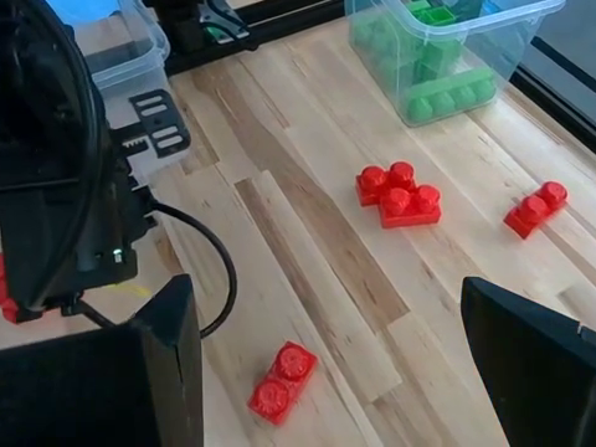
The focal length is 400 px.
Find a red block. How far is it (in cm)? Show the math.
Pixel: (283, 379)
Endpoints: (267, 372), (300, 394)
Apparent size = sqrt((300 - 267)**2 + (394 - 372)**2) = 40 px
True size ~ 3.4 cm
Depth = focal length * true size / apparent size = 400 * 3.4 / 40 = 34.0 cm
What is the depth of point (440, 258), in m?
0.423
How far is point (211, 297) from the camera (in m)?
0.397
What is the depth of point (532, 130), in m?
0.519
